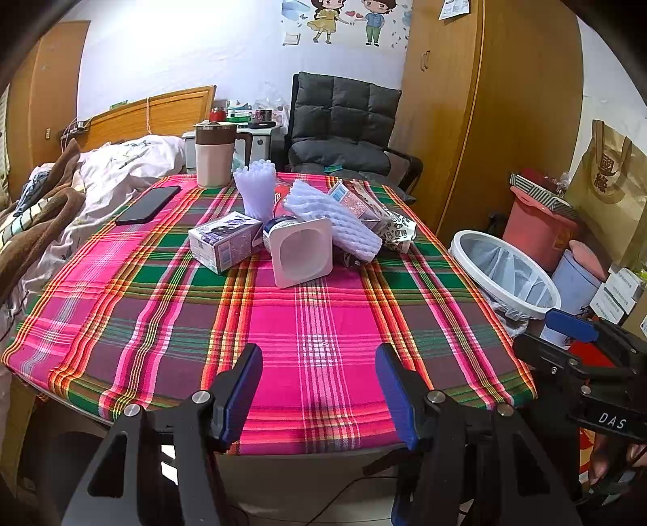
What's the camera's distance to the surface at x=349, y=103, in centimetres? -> 76.9 cm.
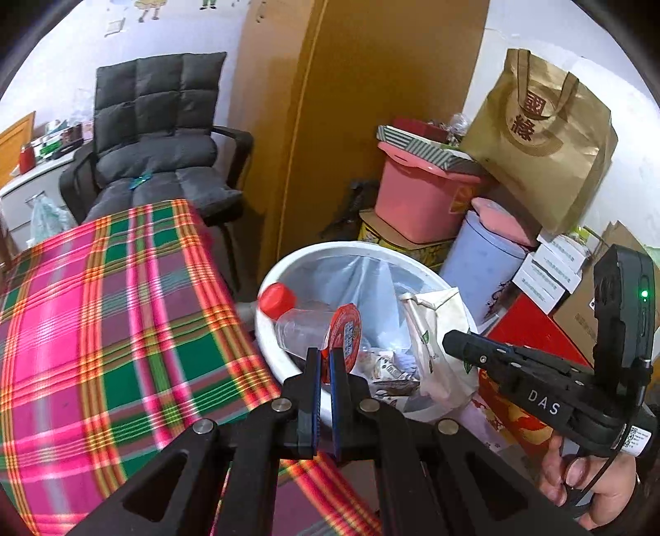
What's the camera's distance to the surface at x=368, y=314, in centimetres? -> 37.3 cm.
